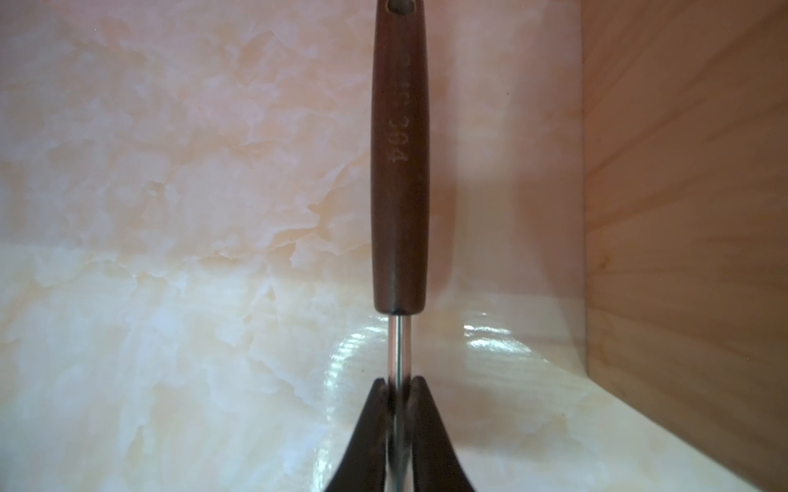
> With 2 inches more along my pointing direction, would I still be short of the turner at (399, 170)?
no
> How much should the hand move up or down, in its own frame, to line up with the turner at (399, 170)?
2.6 inches up
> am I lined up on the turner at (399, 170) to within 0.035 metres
no
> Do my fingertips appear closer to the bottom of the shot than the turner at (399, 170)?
yes
